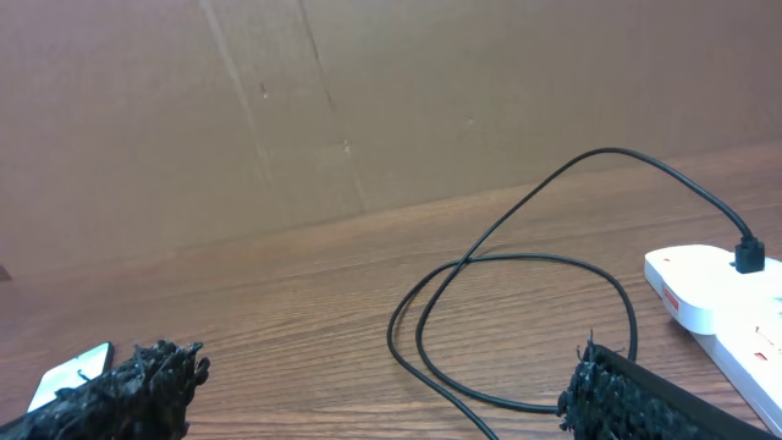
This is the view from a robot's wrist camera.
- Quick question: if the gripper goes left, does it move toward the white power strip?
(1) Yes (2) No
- 2
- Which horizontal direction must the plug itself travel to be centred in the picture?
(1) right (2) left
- 2
